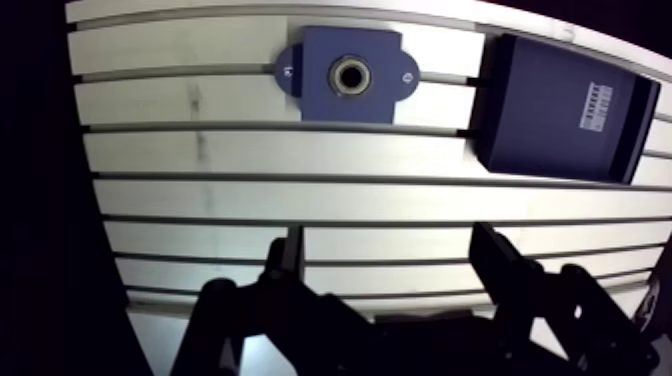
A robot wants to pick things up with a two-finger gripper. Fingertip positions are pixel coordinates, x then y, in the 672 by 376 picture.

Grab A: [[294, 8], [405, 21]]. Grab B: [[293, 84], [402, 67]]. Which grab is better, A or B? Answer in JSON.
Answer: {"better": "B", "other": "slips"}

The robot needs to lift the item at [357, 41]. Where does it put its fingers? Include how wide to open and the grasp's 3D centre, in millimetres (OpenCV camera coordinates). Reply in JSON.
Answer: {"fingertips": [[292, 70], [402, 75]], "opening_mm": 90, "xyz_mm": [22, -97, 299]}

